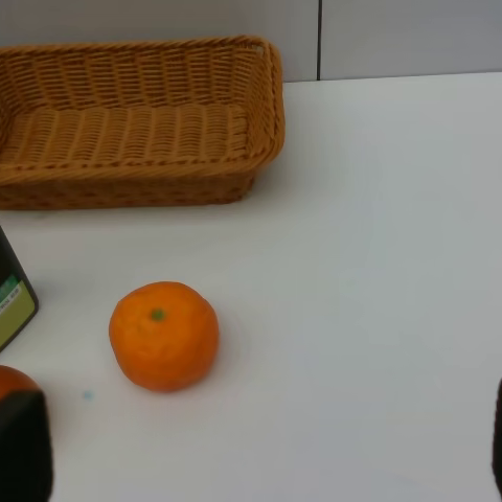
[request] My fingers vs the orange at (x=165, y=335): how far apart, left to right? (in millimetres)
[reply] left by 56
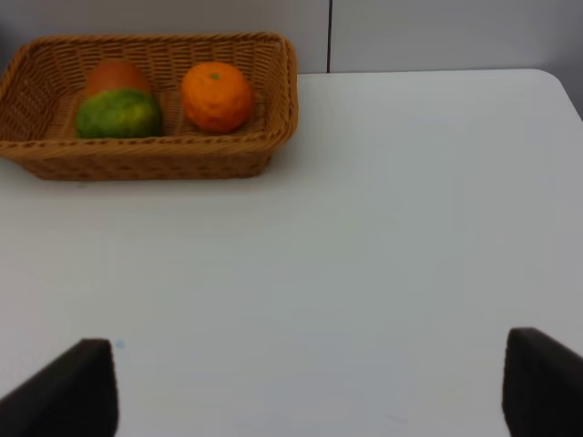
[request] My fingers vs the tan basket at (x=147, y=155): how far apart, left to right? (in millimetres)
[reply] left by 128
